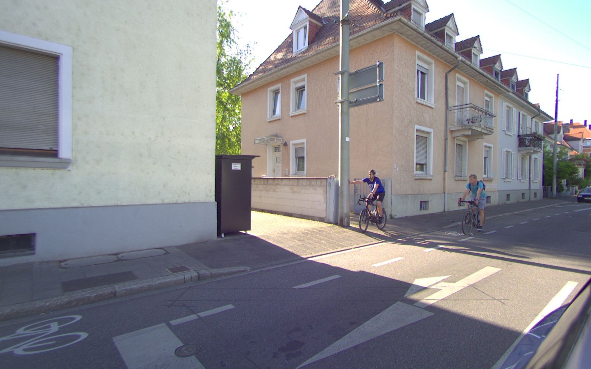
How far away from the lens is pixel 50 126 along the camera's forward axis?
5.36 m

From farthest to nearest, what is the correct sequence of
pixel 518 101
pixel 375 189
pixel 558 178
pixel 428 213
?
pixel 558 178 > pixel 518 101 > pixel 428 213 > pixel 375 189

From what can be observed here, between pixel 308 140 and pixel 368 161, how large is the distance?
12.7ft

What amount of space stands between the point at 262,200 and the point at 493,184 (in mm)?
15650

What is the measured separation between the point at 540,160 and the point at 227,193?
1232 inches

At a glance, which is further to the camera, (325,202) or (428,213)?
(428,213)

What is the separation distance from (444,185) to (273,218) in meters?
9.29

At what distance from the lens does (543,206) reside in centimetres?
1957

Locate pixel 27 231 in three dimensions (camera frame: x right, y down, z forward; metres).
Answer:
(-4.34, 0.80, 5.03)

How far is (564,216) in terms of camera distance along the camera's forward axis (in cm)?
1435

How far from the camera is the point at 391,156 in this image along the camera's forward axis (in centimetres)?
1218

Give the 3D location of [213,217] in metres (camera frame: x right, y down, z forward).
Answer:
(-1.83, 0.82, 7.13)

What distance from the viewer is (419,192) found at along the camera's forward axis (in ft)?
44.1

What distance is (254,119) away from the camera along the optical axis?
19.7 metres

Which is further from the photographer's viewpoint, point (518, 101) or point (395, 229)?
point (518, 101)

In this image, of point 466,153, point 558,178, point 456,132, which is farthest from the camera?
point 558,178

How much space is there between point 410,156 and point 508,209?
7800 mm

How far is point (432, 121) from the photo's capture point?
14119mm

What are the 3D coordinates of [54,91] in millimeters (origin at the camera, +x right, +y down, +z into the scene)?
(-4188, -1525, 5385)

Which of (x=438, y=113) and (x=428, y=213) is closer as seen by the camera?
(x=428, y=213)

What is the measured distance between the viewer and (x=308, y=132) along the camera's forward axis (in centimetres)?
1580

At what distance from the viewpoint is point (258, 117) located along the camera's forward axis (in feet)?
63.8

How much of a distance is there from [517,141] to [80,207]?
89.5ft
